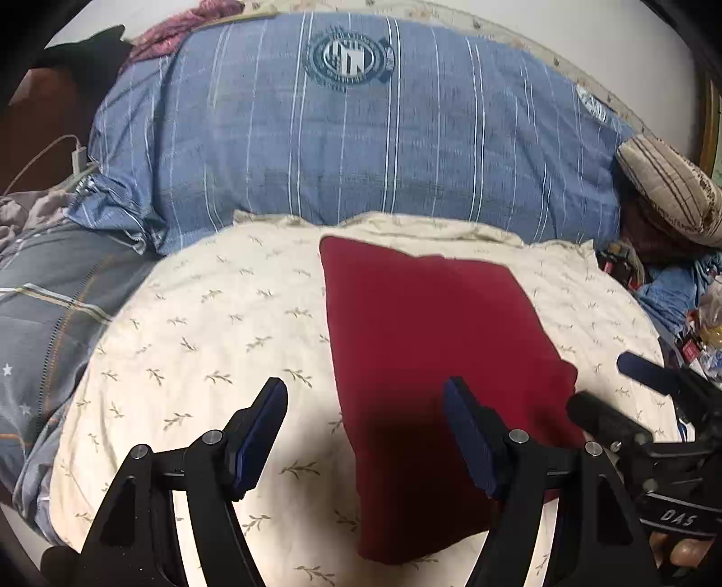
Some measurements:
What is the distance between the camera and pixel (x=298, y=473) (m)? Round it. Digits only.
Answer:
0.16
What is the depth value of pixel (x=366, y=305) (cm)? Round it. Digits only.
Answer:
20
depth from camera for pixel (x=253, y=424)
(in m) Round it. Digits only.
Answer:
0.08
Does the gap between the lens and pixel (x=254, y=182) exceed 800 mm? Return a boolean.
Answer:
False
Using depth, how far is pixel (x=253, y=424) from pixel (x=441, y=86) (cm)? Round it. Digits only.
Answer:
53
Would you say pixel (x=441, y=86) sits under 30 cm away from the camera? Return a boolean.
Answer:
False
